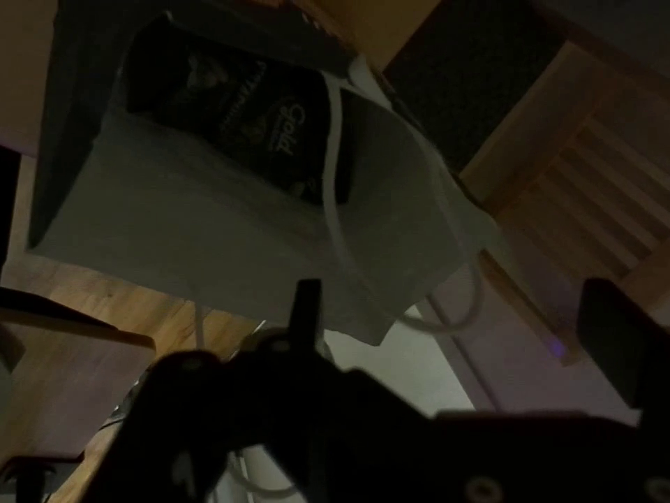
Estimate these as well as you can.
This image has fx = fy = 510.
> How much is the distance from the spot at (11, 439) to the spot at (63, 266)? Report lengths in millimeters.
969 mm.
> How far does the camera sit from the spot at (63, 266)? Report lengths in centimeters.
151.8 cm.
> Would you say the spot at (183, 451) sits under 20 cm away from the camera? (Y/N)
Y.
